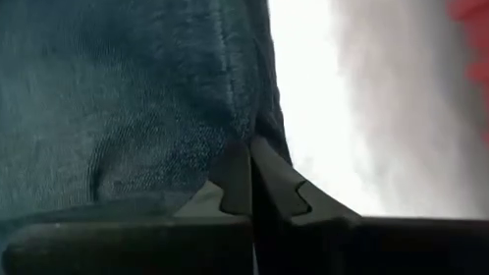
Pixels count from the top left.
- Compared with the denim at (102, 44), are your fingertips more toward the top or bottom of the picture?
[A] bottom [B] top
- A
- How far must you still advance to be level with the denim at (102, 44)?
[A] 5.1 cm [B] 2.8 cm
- A
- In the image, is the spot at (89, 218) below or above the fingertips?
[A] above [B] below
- B
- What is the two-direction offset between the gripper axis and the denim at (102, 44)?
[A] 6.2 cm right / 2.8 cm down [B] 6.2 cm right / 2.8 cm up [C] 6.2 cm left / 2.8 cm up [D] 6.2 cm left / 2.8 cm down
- C
